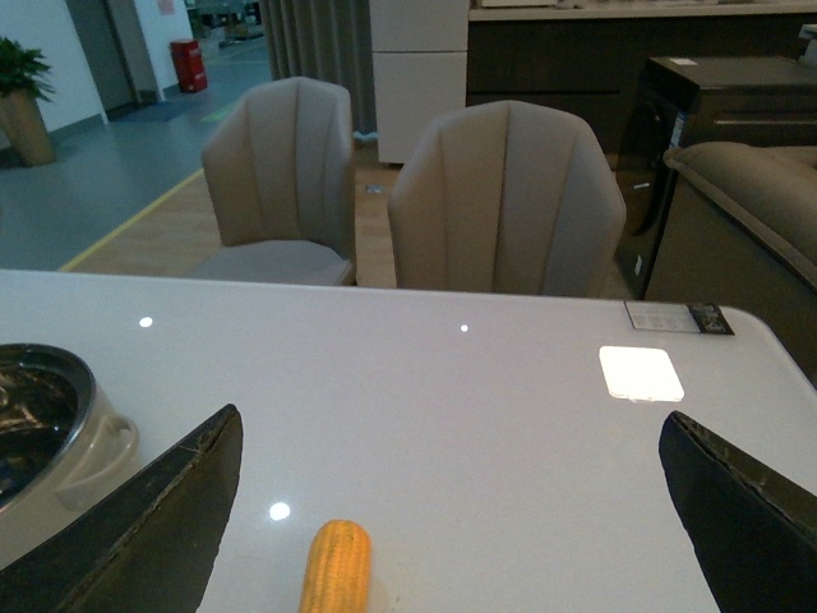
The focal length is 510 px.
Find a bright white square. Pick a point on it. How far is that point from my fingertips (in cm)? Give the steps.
Where the fingertips would meet: at (448, 426), depth: about 10.0 cm
Bright white square: at (640, 373), depth: about 65.3 cm
Ahead = object depth - fingertip depth = 65.3 - 10.0 = 55.3 cm
Right of the fingertips: about 29.0 cm
Down from the fingertips: about 5.6 cm
Straight-line distance = sqrt(ahead^2 + right^2 + down^2) = sqrt(55.3^2 + 29.0^2 + 5.6^2) = 62.7 cm
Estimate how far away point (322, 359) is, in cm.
68.7
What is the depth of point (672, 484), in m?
0.097
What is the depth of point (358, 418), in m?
0.590
